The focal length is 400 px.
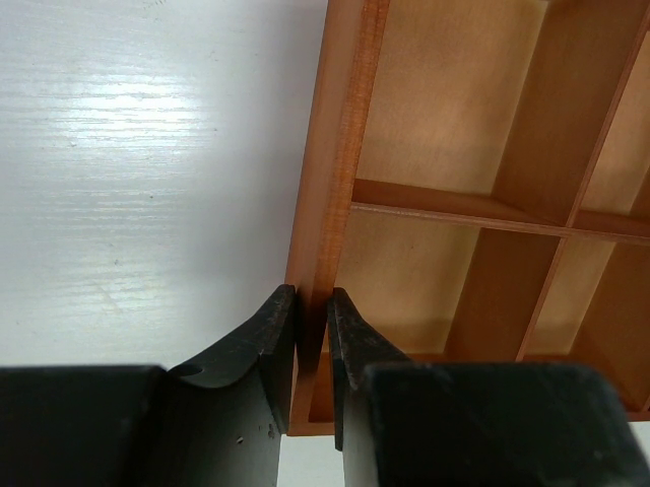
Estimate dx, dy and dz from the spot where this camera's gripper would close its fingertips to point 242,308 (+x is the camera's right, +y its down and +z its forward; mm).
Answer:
(-31, 10, 23)

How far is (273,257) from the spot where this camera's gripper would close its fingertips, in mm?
28

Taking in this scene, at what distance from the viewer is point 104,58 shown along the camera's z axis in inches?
5.08

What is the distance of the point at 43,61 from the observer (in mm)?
126

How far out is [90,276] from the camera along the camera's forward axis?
153mm

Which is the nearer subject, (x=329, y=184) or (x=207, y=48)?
(x=329, y=184)

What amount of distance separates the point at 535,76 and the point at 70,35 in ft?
0.551

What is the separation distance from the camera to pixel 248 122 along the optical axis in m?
0.146

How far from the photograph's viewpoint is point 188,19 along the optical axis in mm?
131

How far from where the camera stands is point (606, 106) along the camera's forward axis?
0.128 m

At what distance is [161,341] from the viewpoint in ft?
0.555

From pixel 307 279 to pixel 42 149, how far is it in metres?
0.101

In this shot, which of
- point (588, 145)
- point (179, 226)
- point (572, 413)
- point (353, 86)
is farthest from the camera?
point (179, 226)

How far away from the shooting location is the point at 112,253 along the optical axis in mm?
152

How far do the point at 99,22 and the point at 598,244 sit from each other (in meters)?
0.233

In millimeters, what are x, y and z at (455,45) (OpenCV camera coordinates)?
(49, -78, 151)

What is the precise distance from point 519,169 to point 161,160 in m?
0.140

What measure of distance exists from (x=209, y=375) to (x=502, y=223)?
112mm

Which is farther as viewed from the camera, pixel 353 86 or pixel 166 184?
pixel 166 184

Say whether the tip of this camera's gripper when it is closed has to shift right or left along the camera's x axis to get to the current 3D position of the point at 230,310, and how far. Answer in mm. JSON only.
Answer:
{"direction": "left", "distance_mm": 36}

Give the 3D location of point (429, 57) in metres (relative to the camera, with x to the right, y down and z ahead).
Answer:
(0.039, -0.074, 0.151)

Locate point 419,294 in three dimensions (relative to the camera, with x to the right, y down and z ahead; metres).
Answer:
(0.044, 0.022, 0.188)

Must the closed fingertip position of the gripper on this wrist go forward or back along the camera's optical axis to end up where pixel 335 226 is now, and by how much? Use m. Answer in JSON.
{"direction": "back", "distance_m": 0.033}

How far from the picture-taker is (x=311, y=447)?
0.685ft

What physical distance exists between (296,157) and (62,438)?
13.4 centimetres

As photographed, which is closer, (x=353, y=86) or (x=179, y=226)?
(x=353, y=86)

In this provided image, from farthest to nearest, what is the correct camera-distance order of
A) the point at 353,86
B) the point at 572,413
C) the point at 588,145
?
the point at 588,145 → the point at 353,86 → the point at 572,413
